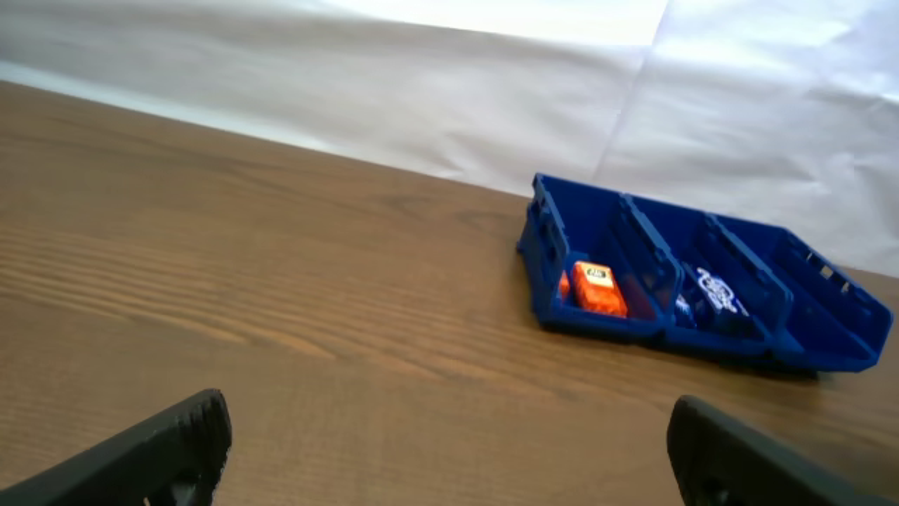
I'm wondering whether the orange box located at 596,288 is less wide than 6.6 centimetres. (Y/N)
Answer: Y
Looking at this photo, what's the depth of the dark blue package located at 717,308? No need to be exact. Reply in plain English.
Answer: The picture puts the dark blue package located at 717,308 at a depth of 39 centimetres.
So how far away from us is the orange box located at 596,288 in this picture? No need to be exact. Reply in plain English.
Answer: Relative to the camera, the orange box located at 596,288 sits at a depth of 40 centimetres.
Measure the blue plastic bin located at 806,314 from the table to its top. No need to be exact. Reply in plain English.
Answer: In this pose, the height of the blue plastic bin located at 806,314 is 8 centimetres.
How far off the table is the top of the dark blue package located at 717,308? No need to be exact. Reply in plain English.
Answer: Measured up from the table, the highest point of the dark blue package located at 717,308 is at 5 centimetres.
